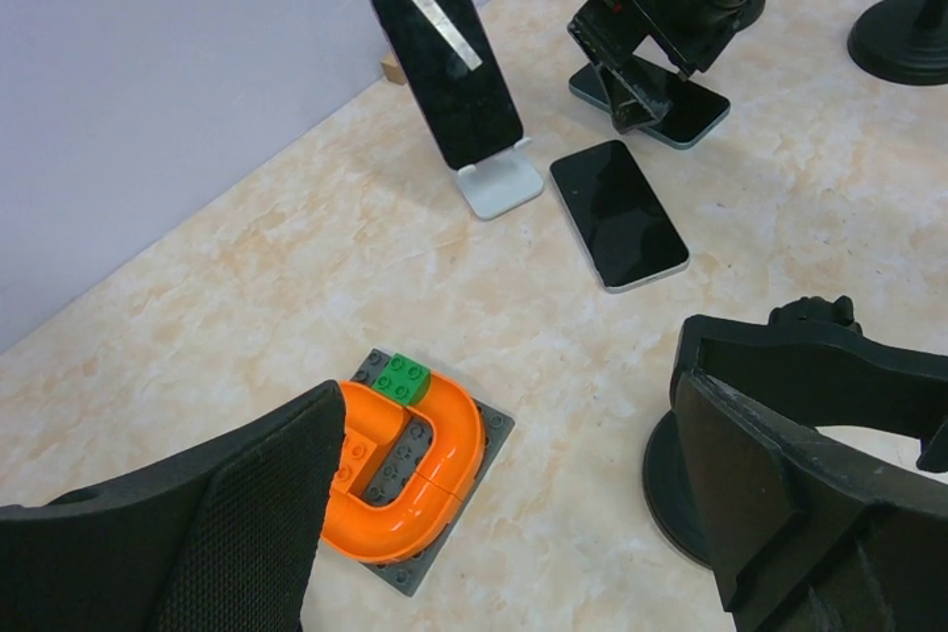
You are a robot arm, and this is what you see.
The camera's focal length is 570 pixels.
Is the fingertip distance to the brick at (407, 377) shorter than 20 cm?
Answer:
No
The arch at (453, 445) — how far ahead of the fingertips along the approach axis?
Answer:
Approximately 9.2 cm.
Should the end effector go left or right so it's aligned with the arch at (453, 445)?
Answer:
I'm going with left.
